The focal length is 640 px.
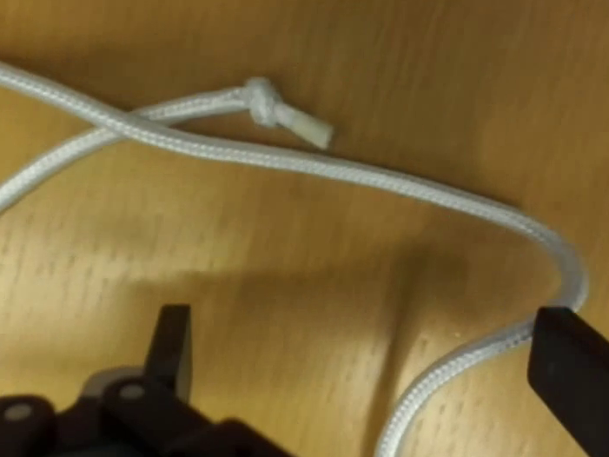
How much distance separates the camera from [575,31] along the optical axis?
189 millimetres

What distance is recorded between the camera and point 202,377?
7.28 inches

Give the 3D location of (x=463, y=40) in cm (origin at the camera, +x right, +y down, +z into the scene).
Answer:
(4.4, -5.3, 18.6)

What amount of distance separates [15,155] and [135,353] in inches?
2.60

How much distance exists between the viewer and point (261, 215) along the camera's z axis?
18.3cm

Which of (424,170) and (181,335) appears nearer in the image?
(181,335)

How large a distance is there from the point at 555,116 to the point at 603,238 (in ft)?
0.126

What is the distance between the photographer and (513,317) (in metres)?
0.194

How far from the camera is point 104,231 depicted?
17.8 cm

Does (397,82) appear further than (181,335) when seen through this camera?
Yes

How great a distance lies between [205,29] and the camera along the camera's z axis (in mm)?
177

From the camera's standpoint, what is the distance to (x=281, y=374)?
18.8 cm

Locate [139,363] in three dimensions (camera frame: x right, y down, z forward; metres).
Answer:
(-0.048, 0.040, 0.182)

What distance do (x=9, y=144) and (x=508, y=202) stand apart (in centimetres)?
14.3

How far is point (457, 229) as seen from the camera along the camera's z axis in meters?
0.190

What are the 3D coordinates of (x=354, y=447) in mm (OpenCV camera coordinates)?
(14, 66, 192)

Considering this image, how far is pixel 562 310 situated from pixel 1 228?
14.9 cm

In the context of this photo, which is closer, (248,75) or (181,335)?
(181,335)

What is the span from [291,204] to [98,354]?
0.233 ft

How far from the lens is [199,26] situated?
176mm

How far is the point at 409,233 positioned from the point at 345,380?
4.7cm
